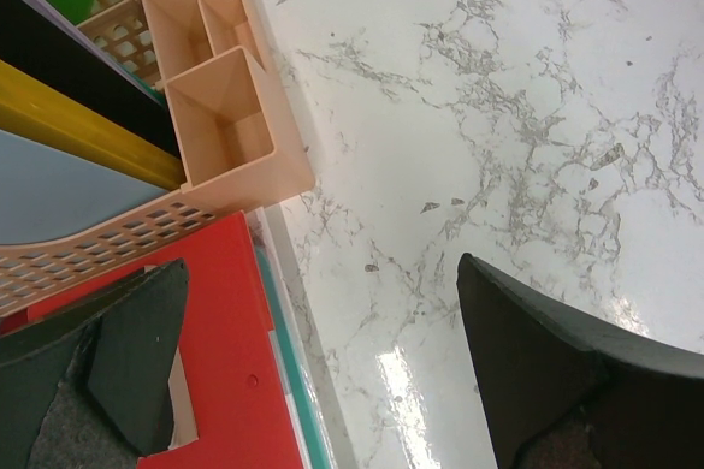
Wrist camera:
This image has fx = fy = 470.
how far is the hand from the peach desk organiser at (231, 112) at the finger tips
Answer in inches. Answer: ~10.6 inches
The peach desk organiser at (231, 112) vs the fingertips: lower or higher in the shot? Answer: Higher
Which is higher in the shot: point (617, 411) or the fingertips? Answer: The fingertips
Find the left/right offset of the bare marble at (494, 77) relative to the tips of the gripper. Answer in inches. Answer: Right by 5.1 inches
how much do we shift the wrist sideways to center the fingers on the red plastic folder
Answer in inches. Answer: Left by 2.0 inches
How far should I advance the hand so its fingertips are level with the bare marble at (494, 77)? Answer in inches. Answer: ~8.8 inches
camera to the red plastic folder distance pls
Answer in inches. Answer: ~12.2 inches
